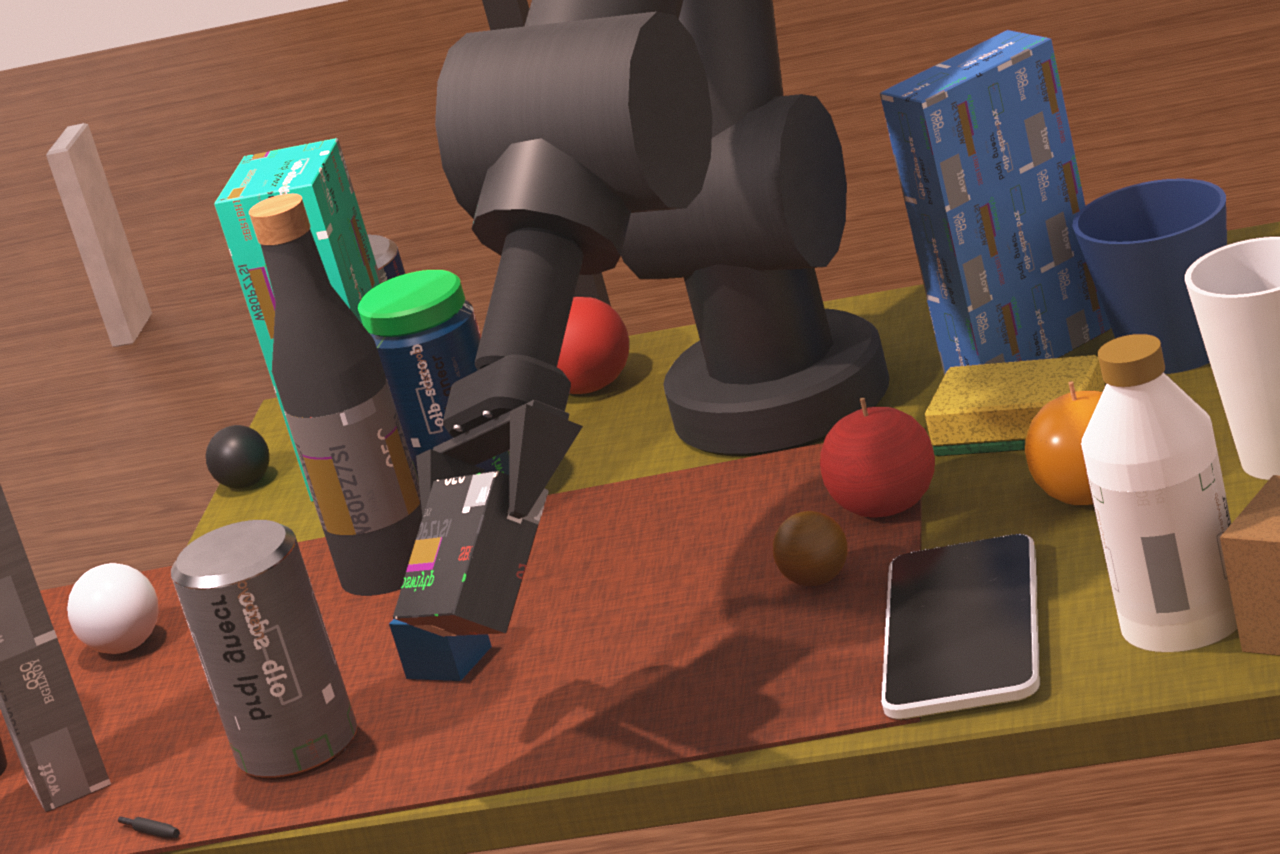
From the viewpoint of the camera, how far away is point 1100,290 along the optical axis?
1863 mm

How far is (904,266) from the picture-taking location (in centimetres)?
452.8

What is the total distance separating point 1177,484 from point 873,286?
2949mm

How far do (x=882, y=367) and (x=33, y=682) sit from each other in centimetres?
54.0

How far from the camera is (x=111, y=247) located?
4971 mm

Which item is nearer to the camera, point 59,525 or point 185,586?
point 185,586

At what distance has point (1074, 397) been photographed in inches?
68.11

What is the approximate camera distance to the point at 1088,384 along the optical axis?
182.0 centimetres

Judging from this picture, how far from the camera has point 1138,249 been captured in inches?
71.73

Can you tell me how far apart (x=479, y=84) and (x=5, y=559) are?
0.343 metres

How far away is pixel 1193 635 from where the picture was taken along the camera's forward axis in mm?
1584

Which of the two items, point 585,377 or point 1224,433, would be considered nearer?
point 1224,433

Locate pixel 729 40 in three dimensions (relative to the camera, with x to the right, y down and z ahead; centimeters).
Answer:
(5.1, -21.9, 184.8)

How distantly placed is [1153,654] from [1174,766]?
5.482ft

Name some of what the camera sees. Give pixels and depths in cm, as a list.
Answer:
- cup (1153, 259): 182.4 cm
- box (468, 558): 155.7 cm

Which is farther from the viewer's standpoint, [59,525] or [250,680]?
[59,525]

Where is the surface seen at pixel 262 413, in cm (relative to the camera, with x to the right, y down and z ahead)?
(-24.8, -0.9, 214.8)

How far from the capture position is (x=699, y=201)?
185.3 cm
